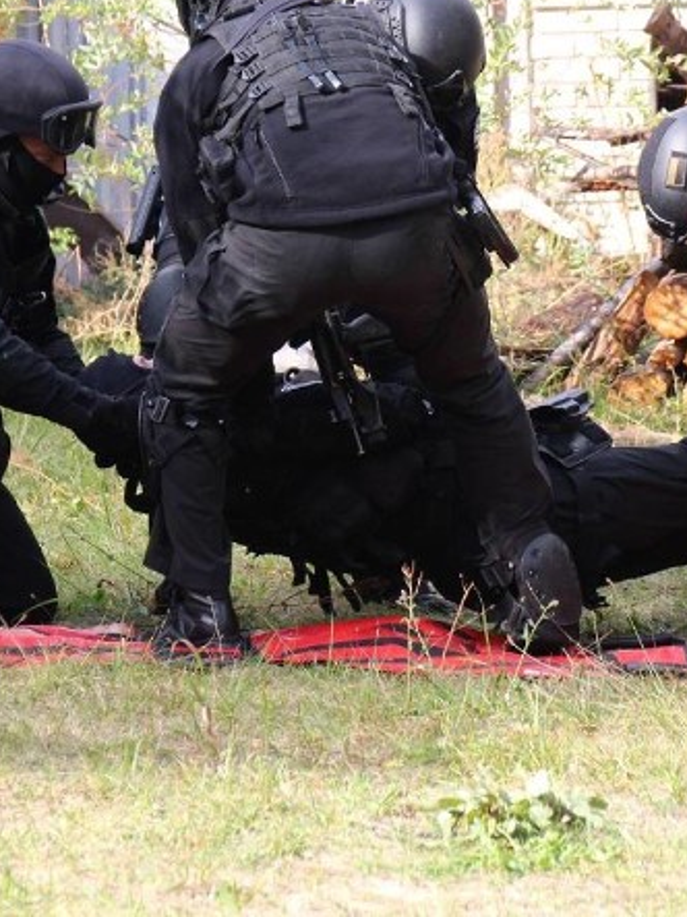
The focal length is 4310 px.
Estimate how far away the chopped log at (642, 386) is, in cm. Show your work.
Edge pixels: (612, 382), (674, 391)
Actual size ≈ 27.9 cm
Size in the image = √((674 − 612)² + (391 − 382)²) = 63 px
Distance = focal length × actual size / size in the image = 4310 × 27.9 / 63 = 1908.7 cm
